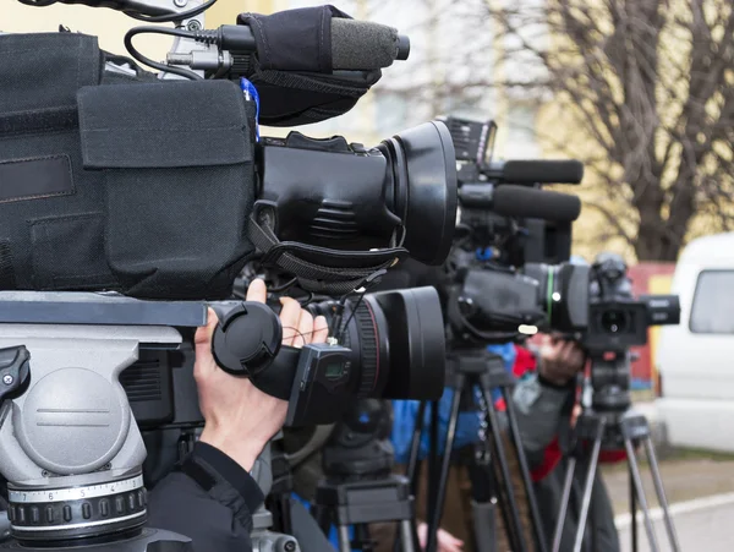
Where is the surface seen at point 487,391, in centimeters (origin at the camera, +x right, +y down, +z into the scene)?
(32, 31, 306)

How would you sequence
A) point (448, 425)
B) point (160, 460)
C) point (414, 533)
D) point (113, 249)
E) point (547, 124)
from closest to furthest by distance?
point (113, 249), point (160, 460), point (414, 533), point (448, 425), point (547, 124)

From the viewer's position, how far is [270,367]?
1.54 metres

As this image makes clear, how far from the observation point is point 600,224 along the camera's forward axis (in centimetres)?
1205

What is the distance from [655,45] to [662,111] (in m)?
0.72

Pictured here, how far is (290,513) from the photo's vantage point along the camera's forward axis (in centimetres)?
198

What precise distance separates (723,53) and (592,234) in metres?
2.43

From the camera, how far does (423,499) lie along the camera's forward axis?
369cm

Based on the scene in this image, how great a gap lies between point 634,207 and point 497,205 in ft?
29.5

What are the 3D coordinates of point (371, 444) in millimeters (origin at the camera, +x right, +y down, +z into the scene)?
(9, 370, 2492)

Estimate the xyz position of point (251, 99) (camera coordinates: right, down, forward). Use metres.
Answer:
(-0.14, -0.21, 1.37)

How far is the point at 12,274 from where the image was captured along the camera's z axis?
4.28 feet

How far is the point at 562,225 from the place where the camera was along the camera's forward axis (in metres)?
3.35

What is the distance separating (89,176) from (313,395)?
1.48ft

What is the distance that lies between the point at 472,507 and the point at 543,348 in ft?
2.23

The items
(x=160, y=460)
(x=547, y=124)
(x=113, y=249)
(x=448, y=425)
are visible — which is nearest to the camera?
(x=113, y=249)

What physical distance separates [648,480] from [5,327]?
6485mm

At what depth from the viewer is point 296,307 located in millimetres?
1647

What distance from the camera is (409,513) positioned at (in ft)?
8.15

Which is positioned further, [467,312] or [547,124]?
[547,124]

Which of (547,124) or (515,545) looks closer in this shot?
(515,545)

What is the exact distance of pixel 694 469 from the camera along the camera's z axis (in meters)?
7.97

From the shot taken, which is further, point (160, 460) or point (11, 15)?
point (11, 15)
